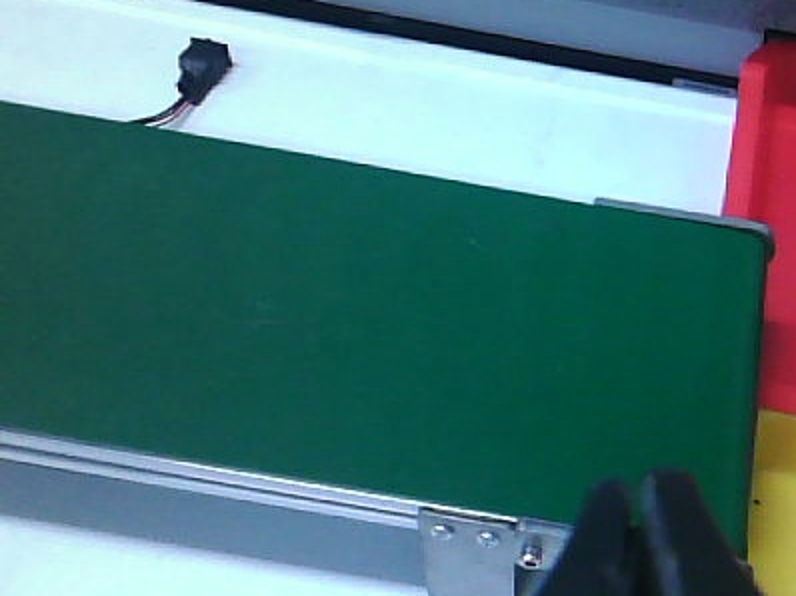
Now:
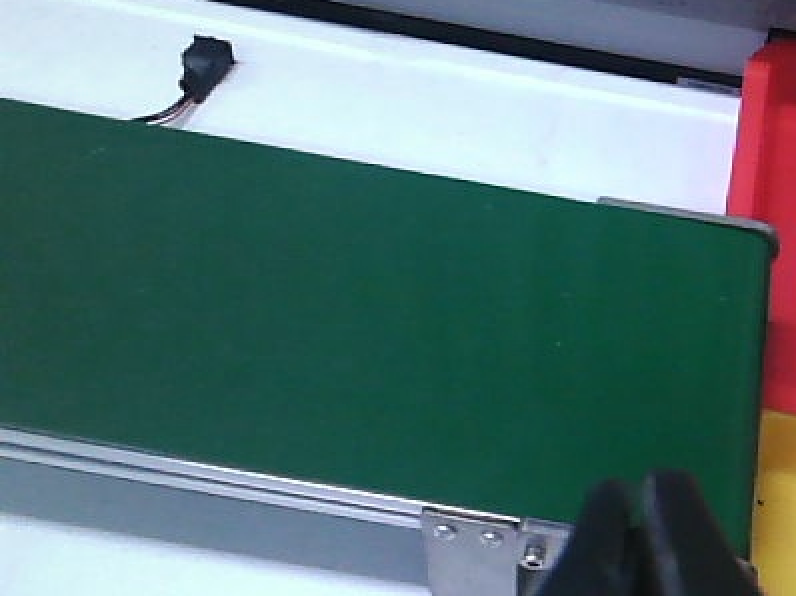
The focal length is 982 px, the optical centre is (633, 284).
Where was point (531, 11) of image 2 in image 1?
[527, 12]
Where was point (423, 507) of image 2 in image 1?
[419, 507]
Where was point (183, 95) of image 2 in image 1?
[180, 96]
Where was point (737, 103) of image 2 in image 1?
[733, 103]
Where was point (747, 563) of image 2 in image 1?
[744, 562]
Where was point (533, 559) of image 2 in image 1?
[530, 558]
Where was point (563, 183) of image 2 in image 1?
[559, 183]
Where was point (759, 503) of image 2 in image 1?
[755, 502]
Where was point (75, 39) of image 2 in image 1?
[72, 41]
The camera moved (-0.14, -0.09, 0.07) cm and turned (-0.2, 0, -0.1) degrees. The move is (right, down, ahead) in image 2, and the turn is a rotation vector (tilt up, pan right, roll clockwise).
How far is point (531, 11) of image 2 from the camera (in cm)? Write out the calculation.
Match in image 1: (527, 12)
Lens distortion: small
Without the rotation = (527, 12) rotated by (0.2, 0, 0.1) degrees = (527, 8)
Disparity in x = 527 − 531 = -4 px, too small to triangulate
Estimated depth ≈ 56.7 cm
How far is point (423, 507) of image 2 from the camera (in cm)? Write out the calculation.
Match in image 1: (419, 507)
Lens distortion: small
Without the rotation = (419, 507) rotated by (0.2, 0, 0.1) degrees = (419, 503)
Disparity in x = 419 − 423 = -4 px, too small to triangulate
Estimated depth ≈ 32.9 cm
